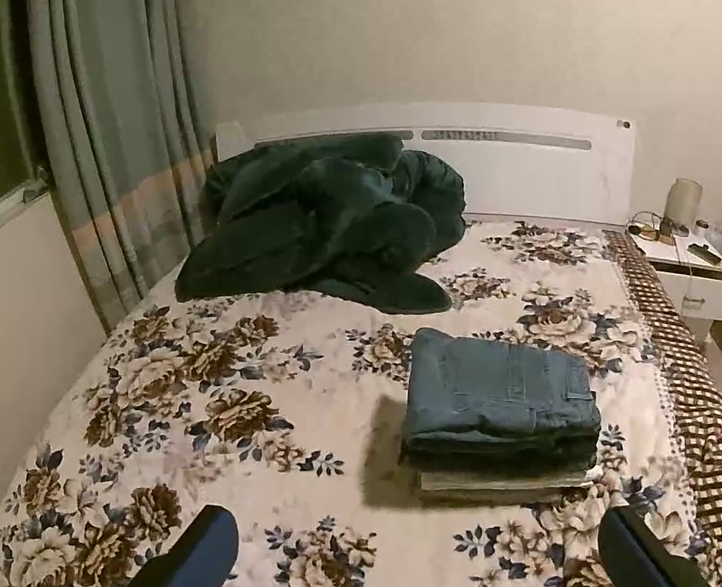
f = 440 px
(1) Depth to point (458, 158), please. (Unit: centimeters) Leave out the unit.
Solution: 171.9
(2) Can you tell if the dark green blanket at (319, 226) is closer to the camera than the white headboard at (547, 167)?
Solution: Yes.
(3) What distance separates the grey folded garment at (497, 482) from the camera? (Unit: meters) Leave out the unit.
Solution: 0.608
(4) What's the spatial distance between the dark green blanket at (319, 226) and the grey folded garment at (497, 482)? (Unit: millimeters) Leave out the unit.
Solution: 872
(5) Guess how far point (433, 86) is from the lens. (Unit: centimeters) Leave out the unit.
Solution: 165.2
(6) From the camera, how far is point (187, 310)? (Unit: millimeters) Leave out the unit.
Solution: 1317
